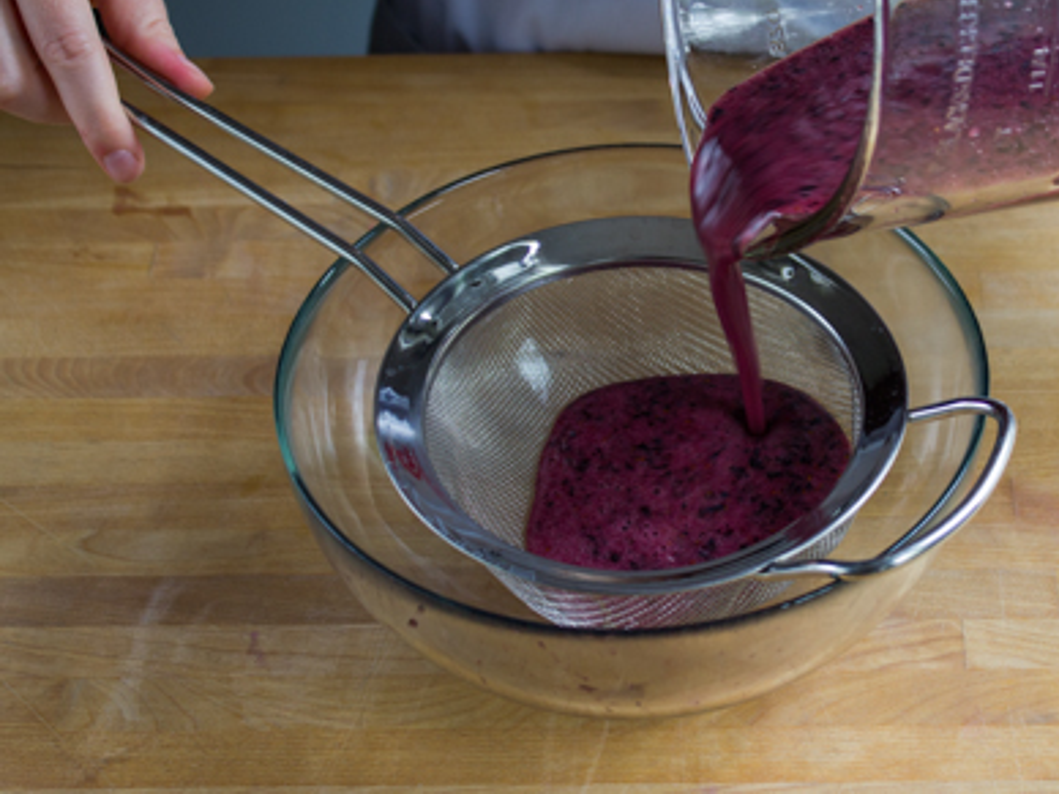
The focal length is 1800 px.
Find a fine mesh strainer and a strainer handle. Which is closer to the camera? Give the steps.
Fine mesh strainer: at (585, 342), depth: about 73.8 cm
Strainer handle: at (271, 197), depth: about 63.6 cm
Depths: 63.6 < 73.8
Closer: strainer handle
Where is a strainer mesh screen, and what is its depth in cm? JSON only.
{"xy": [593, 356], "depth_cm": 73.8}
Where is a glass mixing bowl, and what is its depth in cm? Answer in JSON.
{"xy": [468, 593], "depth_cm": 63.4}
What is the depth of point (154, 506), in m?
0.679
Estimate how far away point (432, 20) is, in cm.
95.4
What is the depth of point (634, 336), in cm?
73.9
